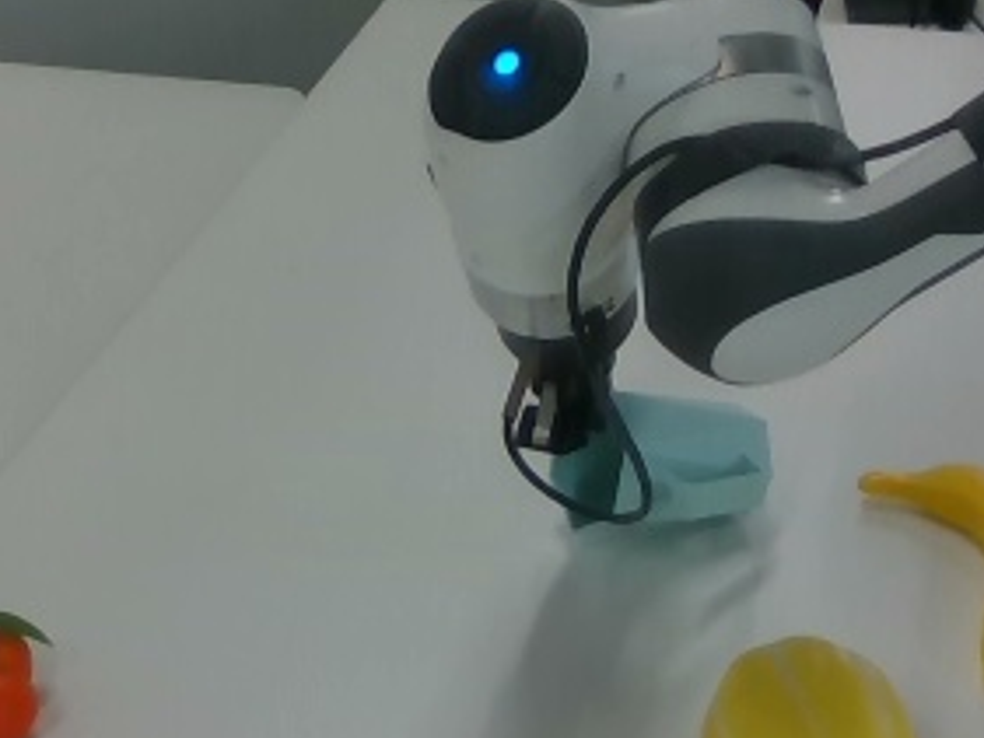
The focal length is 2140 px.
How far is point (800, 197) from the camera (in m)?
0.871
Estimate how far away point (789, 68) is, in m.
0.900
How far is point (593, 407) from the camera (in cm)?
116.6
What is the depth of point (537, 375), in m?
1.099
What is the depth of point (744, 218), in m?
0.873
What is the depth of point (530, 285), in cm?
98.7
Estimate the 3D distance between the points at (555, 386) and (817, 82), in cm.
24.5
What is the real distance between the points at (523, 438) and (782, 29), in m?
0.280
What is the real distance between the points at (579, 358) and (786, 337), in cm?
20.1
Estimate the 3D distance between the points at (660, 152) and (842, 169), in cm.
7.5
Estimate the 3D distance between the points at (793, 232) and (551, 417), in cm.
26.3
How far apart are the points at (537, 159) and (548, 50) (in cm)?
4.4
